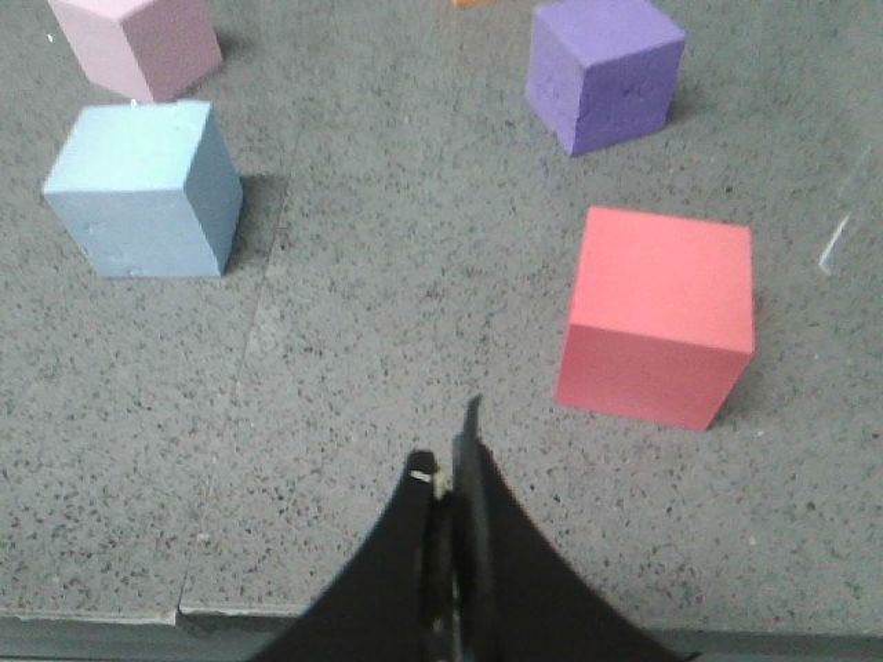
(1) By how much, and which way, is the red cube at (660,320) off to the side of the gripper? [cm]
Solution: 7.4 to the right
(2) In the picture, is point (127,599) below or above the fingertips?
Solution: below
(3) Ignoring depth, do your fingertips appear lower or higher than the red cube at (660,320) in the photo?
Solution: lower
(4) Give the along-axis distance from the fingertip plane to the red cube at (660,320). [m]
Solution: 0.124
